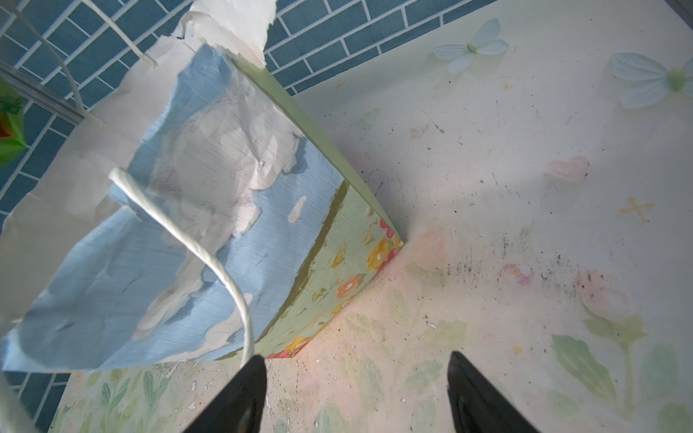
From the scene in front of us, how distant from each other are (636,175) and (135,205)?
420 millimetres

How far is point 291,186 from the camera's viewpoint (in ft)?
0.562

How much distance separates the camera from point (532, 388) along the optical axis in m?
0.225

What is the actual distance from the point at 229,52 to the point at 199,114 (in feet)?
0.125

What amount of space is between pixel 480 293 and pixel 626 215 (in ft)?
0.517

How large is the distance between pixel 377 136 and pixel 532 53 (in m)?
0.249

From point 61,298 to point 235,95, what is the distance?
11.3 cm

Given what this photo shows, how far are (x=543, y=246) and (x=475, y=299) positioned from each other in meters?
0.090

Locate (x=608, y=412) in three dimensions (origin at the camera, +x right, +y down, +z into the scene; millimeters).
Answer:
(214, 145, 201)

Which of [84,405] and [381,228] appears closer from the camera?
[381,228]

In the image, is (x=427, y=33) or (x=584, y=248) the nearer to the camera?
(x=584, y=248)

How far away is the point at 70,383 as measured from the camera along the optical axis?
1.772 ft

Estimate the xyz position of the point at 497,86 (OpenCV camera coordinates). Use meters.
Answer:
(0.220, -0.191, 0.362)

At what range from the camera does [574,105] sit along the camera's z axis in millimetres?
306

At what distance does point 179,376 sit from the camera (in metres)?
0.408

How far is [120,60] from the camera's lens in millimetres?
542

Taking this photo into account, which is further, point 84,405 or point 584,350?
point 84,405

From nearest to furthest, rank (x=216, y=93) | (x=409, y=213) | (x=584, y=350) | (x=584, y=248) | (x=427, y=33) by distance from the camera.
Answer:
(x=216, y=93) < (x=584, y=350) < (x=584, y=248) < (x=409, y=213) < (x=427, y=33)

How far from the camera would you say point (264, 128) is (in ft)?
0.484

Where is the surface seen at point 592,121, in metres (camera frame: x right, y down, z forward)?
(0.290, -0.115, 0.290)

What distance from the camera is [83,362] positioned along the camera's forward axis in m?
0.118

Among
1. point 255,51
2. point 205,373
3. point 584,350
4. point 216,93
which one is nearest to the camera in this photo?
point 216,93

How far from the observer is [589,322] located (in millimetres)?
226
